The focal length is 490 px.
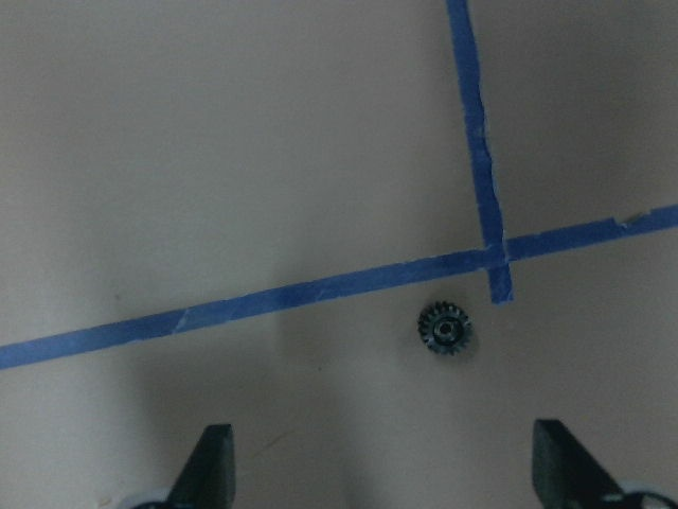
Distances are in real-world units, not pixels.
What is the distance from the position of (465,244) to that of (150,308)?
0.454 ft

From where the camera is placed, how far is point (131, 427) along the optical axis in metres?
0.22

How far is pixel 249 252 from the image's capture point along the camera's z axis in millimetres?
210

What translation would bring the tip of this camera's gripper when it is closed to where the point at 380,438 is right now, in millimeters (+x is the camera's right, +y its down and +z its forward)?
(5, 24, 61)

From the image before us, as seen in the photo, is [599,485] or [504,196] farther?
[504,196]

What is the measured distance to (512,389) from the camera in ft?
0.73

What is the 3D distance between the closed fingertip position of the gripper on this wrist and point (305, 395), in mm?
64

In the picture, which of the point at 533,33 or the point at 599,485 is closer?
the point at 599,485

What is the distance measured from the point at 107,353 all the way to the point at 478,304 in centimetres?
16.3

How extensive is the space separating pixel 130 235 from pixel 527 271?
171 mm

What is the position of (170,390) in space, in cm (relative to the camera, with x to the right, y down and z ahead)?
(-7.5, 5.9, 21.5)

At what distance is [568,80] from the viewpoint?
209mm

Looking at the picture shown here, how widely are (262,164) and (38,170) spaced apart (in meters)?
0.09

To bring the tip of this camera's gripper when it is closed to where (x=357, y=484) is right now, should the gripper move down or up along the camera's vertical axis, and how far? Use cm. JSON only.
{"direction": "down", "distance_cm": 4.6}

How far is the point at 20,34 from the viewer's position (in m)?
0.20

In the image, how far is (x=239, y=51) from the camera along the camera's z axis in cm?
20.2

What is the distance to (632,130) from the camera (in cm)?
21.2

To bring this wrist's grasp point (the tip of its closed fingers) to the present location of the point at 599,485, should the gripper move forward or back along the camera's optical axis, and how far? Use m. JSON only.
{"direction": "back", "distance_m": 0.050}

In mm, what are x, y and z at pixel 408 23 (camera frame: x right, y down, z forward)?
(28, -96, 203)

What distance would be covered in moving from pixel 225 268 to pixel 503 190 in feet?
0.41

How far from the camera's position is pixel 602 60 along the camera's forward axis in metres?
0.21

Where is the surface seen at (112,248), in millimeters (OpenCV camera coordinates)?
(-97, -3, 208)

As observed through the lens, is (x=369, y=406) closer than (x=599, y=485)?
No

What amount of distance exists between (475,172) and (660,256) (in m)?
0.09

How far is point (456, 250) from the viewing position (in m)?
0.21
